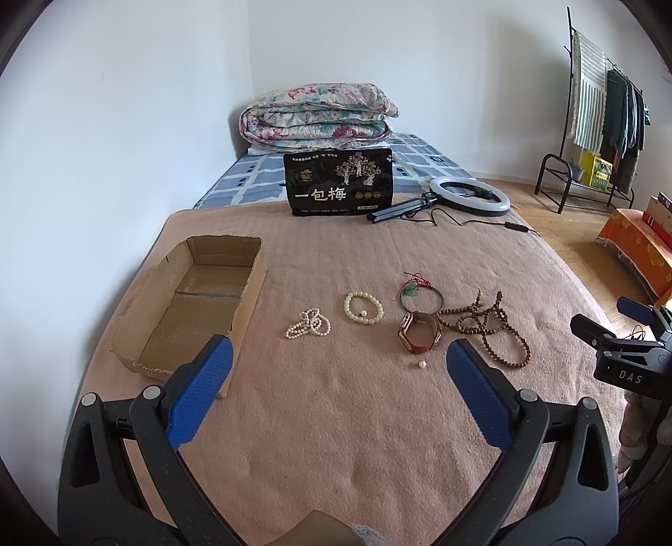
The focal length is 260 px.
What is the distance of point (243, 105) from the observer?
45.86 inches

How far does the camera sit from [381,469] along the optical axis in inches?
7.84

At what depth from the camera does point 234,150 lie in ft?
3.590

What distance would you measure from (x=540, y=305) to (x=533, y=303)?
0.63 inches

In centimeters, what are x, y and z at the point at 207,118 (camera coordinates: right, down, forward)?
(-49.3, -56.0, 78.5)

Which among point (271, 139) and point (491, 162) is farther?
point (491, 162)

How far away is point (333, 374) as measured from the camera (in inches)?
11.49

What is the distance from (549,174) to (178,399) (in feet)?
8.707

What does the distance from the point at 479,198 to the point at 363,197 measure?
394mm

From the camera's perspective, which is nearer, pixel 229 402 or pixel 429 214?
pixel 229 402

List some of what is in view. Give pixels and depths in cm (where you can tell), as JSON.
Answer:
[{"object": "white pearl string", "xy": [308, 323]}, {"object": "long brown bead necklace", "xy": [486, 327]}, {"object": "red-strap watch", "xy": [418, 331], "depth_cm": 33.5}, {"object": "brown blanket", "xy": [336, 420], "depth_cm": 24.6}, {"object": "open cardboard box", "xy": [193, 303], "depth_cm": 37.5}, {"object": "black snack bag", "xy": [339, 182], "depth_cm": 55.0}]

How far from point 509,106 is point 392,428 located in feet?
7.173

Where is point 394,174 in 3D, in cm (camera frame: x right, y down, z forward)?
(20.2, -32.0, 85.8)

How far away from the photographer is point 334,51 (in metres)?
1.186

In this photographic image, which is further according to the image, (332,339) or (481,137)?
(481,137)

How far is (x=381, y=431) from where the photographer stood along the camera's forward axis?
233 millimetres

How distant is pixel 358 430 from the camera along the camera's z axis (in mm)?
236

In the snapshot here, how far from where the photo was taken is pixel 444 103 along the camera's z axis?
1409mm
